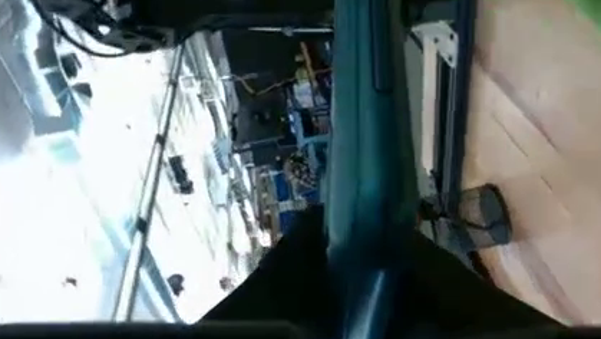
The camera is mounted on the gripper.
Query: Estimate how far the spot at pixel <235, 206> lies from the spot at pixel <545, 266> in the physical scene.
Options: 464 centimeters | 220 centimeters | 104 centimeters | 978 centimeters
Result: 464 centimeters
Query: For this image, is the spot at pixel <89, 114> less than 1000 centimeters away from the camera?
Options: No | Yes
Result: Yes
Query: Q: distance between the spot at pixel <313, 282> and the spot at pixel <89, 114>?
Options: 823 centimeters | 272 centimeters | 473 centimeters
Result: 473 centimeters
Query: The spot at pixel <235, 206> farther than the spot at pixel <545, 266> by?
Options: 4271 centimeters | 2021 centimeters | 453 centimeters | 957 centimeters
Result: 453 centimeters
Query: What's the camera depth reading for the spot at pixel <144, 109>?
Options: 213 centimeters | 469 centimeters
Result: 469 centimeters
